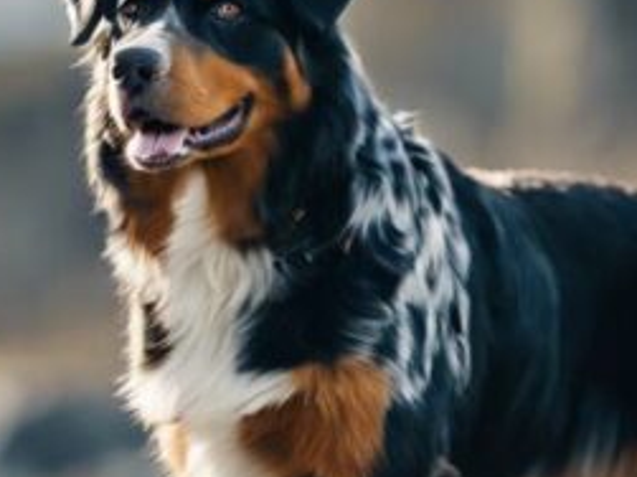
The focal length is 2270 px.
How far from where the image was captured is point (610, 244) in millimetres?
7553

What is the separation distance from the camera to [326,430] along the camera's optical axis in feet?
21.0

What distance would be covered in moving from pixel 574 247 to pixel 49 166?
222 ft

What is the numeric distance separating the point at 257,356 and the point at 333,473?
400 millimetres

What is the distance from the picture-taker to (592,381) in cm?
752

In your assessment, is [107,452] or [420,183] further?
[107,452]

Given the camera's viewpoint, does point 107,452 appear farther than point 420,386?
Yes

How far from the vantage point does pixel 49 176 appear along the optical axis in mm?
74394

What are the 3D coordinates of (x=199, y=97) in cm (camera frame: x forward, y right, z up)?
(644, -34, 40)

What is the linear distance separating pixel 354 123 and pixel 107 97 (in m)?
0.73

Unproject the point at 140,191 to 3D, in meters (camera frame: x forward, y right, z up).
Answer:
(6.78, -0.53, 0.14)

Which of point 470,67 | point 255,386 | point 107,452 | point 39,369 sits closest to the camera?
point 255,386

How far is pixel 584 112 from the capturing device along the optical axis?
60.3 meters

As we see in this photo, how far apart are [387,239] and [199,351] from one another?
25.1 inches

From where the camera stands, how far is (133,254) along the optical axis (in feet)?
22.7

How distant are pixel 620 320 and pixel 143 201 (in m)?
1.75

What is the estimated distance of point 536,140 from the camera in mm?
61346

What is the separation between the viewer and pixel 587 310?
7459mm

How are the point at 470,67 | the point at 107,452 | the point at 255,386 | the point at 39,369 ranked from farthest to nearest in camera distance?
1. the point at 470,67
2. the point at 39,369
3. the point at 107,452
4. the point at 255,386

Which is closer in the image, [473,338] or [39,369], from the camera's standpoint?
[473,338]

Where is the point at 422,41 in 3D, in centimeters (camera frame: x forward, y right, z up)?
(6671, 305, 575)

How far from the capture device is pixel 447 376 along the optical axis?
671 cm

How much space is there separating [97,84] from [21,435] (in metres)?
23.8
